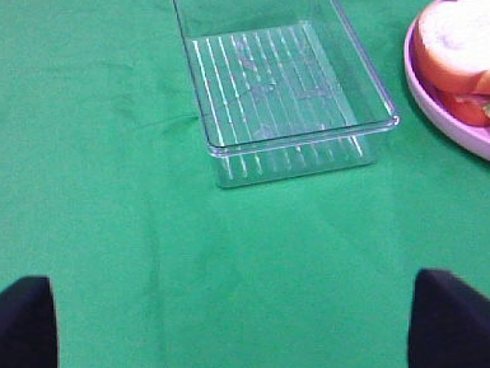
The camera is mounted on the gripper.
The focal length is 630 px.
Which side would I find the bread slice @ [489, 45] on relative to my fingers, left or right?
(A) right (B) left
(A)
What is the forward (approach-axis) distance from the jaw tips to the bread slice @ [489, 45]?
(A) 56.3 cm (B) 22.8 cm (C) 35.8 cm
(C)
